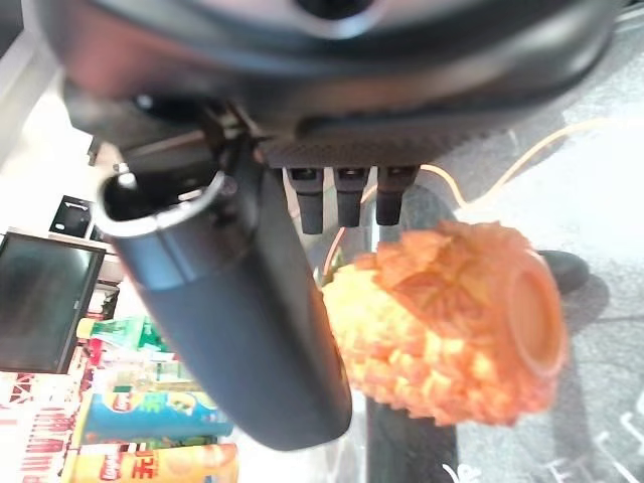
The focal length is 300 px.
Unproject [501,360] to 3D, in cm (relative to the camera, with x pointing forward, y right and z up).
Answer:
(11.6, 6.9, -4.2)

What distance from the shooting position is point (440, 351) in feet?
0.399

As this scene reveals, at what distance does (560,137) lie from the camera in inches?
7.23

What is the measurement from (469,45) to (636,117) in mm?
187

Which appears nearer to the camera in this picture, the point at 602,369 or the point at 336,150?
the point at 336,150

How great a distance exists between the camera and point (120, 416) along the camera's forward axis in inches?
14.34

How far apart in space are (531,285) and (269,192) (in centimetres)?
12.9

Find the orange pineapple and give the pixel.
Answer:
(452,332)

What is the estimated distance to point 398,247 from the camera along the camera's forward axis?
155 millimetres

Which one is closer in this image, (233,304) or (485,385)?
(233,304)

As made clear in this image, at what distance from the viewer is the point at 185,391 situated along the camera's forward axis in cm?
42.7

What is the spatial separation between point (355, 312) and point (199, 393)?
38.0 centimetres

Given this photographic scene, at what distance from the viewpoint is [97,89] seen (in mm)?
44

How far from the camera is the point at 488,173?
0.220 metres

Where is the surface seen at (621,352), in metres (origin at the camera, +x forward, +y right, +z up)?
(0.139, 0.139, -0.047)

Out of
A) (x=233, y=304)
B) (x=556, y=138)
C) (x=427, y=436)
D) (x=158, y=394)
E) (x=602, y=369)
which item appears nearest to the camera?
(x=233, y=304)

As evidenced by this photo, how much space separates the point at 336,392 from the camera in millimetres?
92

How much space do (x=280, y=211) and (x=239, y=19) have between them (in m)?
0.034
